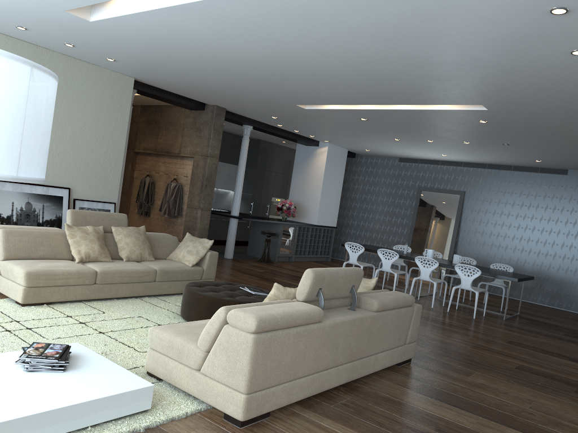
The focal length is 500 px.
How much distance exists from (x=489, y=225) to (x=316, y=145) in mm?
4538

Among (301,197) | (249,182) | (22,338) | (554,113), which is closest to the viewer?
(22,338)

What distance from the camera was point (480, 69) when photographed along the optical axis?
4964mm

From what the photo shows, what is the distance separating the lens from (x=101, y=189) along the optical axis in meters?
7.77

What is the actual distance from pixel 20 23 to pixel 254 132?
7057 millimetres

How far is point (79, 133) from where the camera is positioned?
7364 millimetres

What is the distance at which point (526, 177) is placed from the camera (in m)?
11.3

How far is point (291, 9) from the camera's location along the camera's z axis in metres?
4.15

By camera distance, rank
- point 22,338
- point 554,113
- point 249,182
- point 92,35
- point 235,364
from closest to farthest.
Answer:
1. point 235,364
2. point 22,338
3. point 92,35
4. point 554,113
5. point 249,182

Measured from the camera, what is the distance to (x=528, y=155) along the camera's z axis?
9.79 metres

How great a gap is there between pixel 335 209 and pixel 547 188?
495 centimetres

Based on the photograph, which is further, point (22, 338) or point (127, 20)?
point (127, 20)

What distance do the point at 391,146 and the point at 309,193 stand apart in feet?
7.95

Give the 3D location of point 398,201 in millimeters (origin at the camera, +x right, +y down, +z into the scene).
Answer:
(2883, -393, 13143)

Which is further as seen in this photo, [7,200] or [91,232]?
[7,200]

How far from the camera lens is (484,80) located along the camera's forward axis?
17.4 feet

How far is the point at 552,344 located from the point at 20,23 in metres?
7.96

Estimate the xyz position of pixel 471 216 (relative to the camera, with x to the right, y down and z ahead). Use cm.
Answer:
(436, 1, 1196)

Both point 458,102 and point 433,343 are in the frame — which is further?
point 458,102

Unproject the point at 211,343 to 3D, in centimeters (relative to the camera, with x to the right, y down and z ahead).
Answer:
(-50, 82, 324)

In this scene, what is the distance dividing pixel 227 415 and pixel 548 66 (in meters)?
4.08

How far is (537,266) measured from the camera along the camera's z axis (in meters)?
11.0

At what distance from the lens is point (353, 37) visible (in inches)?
181
